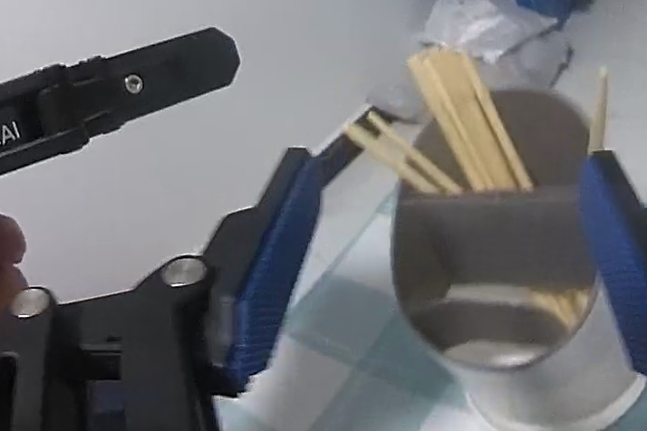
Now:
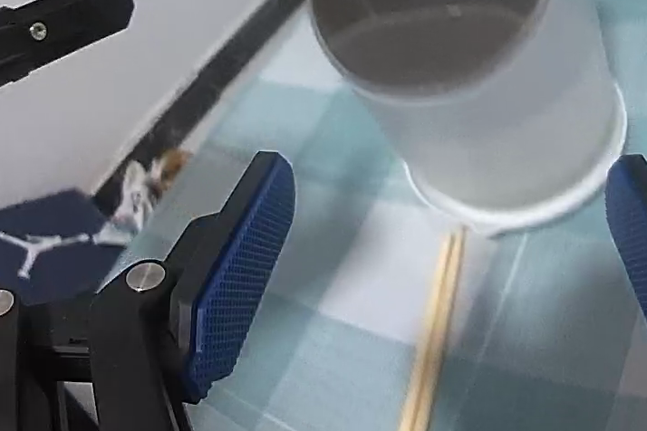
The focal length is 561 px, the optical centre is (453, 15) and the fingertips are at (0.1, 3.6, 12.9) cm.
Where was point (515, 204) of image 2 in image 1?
[552, 420]
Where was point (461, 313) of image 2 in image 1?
out of view
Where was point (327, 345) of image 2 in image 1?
out of view
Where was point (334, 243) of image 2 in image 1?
out of view
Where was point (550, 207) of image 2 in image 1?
[583, 425]
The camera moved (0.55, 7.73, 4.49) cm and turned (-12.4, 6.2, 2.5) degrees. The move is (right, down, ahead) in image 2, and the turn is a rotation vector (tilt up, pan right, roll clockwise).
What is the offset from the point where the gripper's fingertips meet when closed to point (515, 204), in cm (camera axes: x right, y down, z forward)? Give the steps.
Match in image 1: (552, 420)
Lens distortion: too large to triangulate
Estimated depth ≈ 23.2 cm
Right of the camera ≈ 2.7 cm
Down from the camera ≈ 8.2 cm
Offset = (right, down, depth) − fingertips = (2.7, 8.2, 23.2) − (0.1, 3.6, 12.9) = (2.6, 4.6, 10.3) cm
Between the fingers? no
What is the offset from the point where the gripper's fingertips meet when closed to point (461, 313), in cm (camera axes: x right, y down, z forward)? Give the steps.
Match in image 1: out of view, so can't triangulate
Estimated depth ≈ 22.0 cm
Right of the camera ≈ 0.4 cm
Down from the camera ≈ 13.0 cm
Offset = (right, down, depth) − fingertips = (0.4, 13.0, 22.0) − (0.1, 3.6, 12.9) = (0.3, 9.4, 9.1) cm
Between the fingers? no
